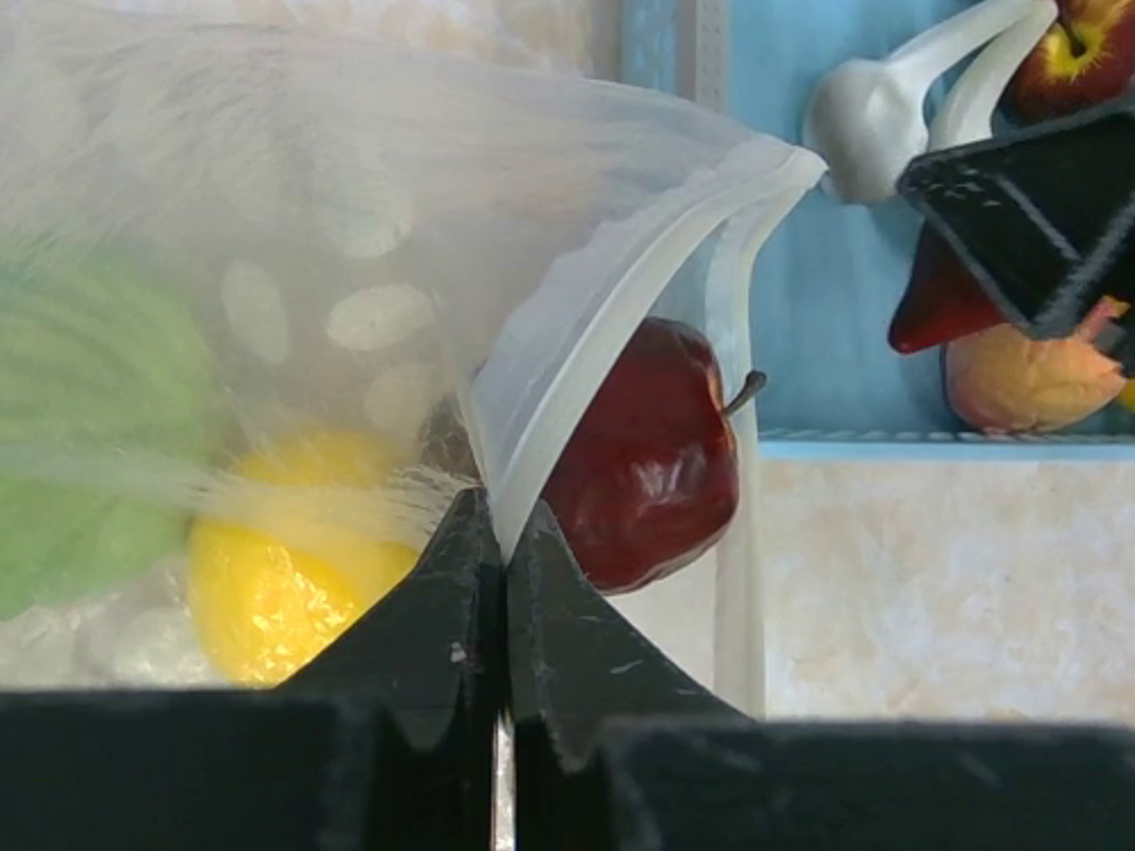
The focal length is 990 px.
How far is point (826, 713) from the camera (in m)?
0.398
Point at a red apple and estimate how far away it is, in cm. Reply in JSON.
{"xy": [1124, 30], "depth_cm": 37.3}
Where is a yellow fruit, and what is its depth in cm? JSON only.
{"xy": [301, 556], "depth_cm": 23.7}
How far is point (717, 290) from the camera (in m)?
0.265
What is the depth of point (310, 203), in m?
0.299
